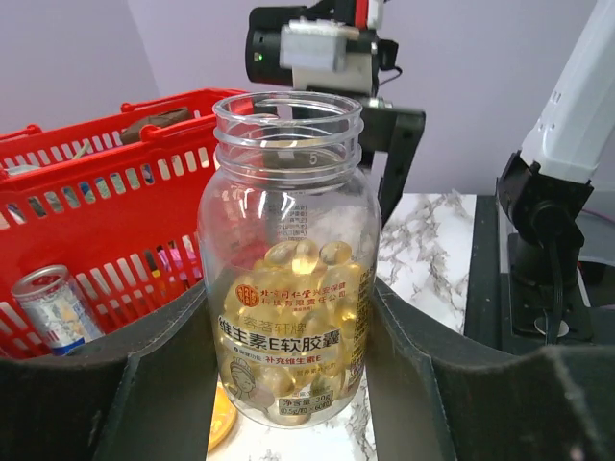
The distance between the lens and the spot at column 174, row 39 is 79.9 centimetres.
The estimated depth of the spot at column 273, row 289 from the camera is 8.9 centimetres.
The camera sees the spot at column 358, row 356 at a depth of 11.0 centimetres.
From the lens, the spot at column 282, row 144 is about 8.2 centimetres away.
